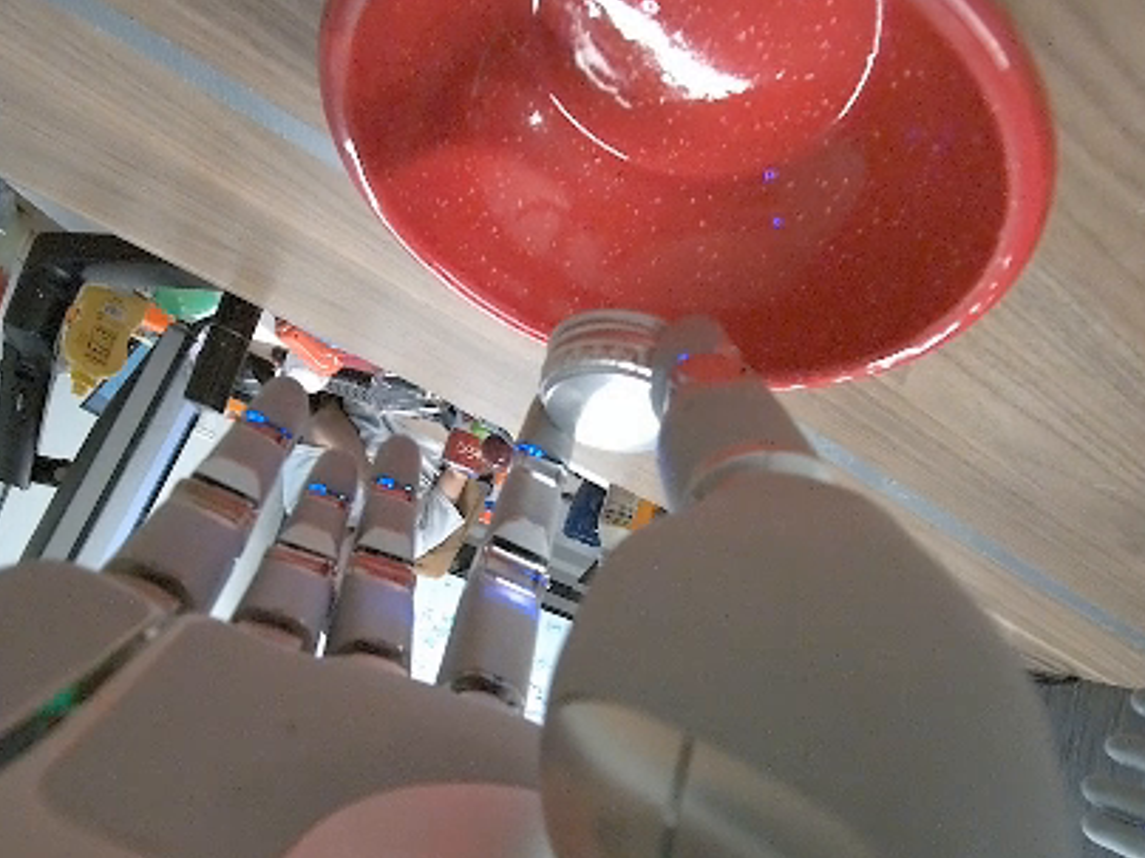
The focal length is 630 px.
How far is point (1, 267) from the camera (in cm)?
82.5
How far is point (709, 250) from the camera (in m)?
0.213
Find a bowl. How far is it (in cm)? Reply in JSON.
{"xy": [758, 159], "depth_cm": 19.2}
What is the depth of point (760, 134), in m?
0.184
